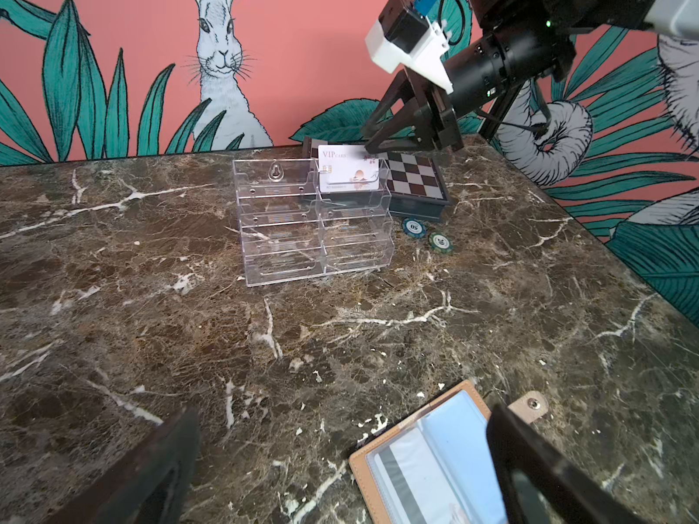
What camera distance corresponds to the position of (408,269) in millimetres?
428

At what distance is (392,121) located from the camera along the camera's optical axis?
0.321m

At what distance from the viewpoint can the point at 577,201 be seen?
66.9 centimetres

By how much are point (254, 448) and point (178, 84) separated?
1.561 ft

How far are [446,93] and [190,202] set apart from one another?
1.165 ft

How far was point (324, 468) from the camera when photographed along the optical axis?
266 millimetres

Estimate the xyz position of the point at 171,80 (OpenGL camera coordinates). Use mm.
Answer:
(-268, 255, -424)

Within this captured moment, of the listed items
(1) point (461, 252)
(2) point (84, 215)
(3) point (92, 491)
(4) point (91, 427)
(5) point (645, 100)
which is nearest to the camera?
(3) point (92, 491)

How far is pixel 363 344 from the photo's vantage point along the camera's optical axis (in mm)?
344

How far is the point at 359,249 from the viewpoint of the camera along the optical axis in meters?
0.412

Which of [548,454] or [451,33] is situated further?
[451,33]

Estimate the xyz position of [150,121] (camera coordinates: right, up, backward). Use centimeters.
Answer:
(-31.6, 20.9, -44.9)

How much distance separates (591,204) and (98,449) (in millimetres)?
872

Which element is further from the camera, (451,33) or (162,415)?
(451,33)

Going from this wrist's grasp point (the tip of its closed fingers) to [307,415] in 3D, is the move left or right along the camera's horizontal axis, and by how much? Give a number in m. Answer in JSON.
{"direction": "left", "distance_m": 0.037}

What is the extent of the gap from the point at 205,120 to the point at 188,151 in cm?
6.4

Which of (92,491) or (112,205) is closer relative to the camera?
(92,491)

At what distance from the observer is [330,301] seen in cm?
36.8

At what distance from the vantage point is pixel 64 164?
0.402 metres

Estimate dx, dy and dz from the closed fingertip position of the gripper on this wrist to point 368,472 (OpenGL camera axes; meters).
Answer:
(0.021, -0.124, -0.169)

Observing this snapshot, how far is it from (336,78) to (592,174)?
1.854ft

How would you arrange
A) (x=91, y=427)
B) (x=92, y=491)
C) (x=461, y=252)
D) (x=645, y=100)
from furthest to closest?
1. (x=645, y=100)
2. (x=461, y=252)
3. (x=91, y=427)
4. (x=92, y=491)

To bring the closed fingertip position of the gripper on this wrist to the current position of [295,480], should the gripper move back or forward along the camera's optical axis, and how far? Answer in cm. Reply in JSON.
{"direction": "forward", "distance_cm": 16.0}

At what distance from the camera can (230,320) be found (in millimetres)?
325

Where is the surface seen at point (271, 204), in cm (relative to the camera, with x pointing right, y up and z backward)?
(-9.8, 6.8, -36.0)

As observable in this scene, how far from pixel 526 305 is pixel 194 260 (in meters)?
0.461

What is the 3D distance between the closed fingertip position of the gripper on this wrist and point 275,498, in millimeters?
210
